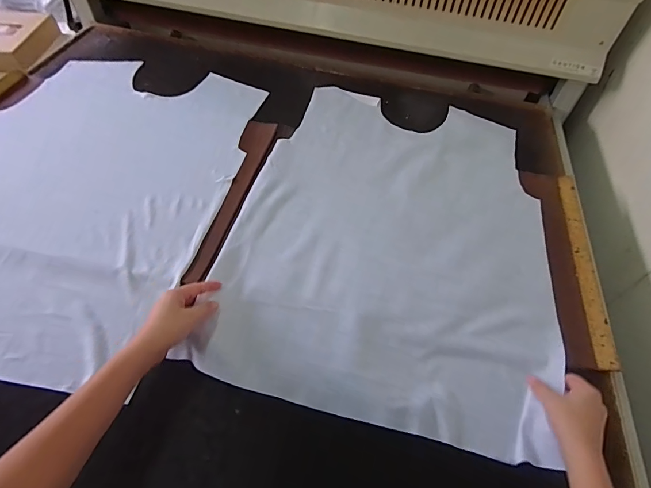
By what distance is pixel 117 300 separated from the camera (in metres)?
0.603

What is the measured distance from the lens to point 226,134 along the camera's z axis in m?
0.837

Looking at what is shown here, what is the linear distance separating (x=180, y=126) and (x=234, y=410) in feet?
1.983

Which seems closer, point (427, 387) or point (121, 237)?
point (427, 387)

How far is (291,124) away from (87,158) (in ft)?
1.335

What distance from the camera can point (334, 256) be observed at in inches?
26.30

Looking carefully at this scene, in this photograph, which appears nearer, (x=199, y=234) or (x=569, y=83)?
(x=199, y=234)

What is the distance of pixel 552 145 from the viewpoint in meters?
0.864

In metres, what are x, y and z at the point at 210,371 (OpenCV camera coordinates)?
(-0.153, 0.170, 0.546)

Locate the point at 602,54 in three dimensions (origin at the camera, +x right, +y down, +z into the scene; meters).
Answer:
(0.646, -0.441, 0.869)

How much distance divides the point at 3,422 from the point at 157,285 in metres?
0.232

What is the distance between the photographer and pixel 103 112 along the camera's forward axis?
0.849 meters

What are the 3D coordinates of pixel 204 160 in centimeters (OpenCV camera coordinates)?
(-24.0, -16.9, 79.1)

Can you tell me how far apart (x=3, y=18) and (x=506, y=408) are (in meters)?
1.925

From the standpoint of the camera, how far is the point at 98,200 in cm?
72.0

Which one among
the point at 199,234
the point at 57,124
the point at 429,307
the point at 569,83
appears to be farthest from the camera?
the point at 569,83

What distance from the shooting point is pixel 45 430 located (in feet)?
1.215

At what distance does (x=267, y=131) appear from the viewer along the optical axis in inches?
32.85

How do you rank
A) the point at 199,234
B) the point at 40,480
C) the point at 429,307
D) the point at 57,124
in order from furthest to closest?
the point at 57,124 > the point at 199,234 > the point at 429,307 > the point at 40,480

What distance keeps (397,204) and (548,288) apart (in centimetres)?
29.6

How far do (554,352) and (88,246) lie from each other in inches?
29.08

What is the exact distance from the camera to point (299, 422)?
0.545 metres

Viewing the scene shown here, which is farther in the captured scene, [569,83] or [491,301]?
[569,83]
